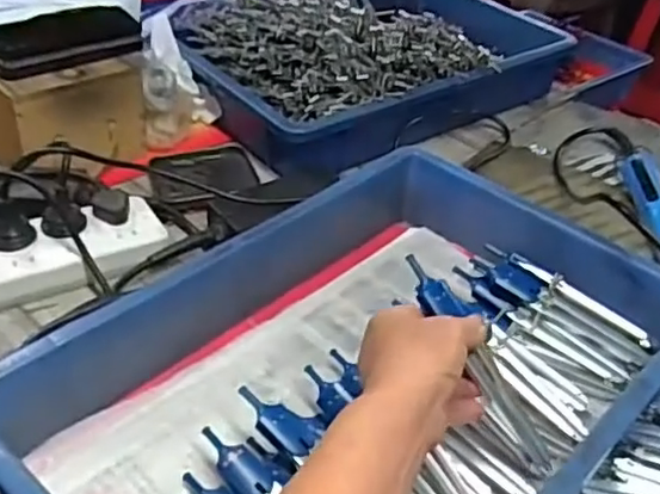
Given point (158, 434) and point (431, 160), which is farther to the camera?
point (431, 160)

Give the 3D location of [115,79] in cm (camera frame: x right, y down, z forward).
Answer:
(-21.3, -16.6, 72.4)

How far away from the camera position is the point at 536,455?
445 mm

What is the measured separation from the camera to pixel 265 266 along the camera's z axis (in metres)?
0.561

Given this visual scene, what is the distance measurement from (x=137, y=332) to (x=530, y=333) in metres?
0.288

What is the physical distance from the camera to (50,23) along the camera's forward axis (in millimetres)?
677

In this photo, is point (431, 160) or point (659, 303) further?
point (431, 160)

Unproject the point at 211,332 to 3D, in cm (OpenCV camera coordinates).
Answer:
(-8.9, 6.4, 55.2)

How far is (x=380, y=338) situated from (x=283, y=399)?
0.456ft

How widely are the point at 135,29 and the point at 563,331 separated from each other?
511 mm

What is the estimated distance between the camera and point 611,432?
41.8 cm

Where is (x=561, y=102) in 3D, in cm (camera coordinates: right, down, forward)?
(30.2, -18.9, 95.1)

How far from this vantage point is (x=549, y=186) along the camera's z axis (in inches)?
30.18

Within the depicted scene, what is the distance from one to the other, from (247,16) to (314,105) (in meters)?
0.152

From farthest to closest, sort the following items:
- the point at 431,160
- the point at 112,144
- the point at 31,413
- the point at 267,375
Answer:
the point at 112,144 > the point at 431,160 > the point at 267,375 > the point at 31,413

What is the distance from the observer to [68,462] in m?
0.462

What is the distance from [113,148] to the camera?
748mm

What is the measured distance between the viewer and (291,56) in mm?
798

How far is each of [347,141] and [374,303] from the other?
8.33 inches

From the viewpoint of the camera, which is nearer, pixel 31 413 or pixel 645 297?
pixel 31 413

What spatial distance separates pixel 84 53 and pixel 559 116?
573 millimetres

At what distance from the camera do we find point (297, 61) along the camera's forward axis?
794 millimetres

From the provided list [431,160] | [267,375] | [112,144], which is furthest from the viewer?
[112,144]
